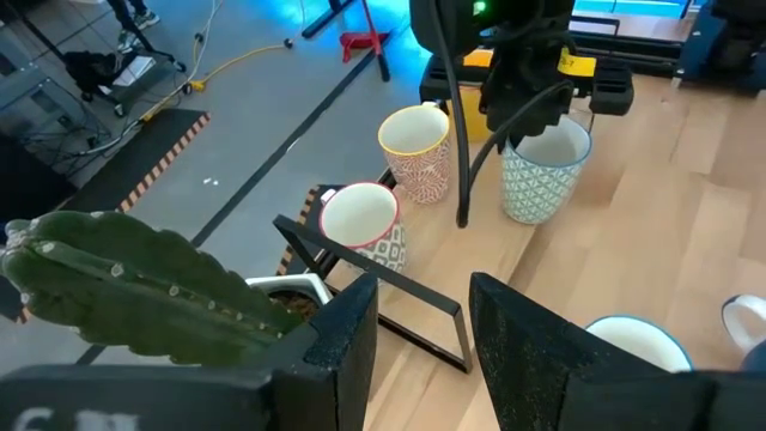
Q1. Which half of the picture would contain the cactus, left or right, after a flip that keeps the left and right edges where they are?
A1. left

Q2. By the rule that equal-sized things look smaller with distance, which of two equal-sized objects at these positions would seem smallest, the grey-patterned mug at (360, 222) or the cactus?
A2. the grey-patterned mug

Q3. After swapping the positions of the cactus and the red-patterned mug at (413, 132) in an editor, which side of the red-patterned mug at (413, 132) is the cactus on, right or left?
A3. right

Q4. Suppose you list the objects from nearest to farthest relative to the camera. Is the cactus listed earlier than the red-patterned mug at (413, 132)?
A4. yes

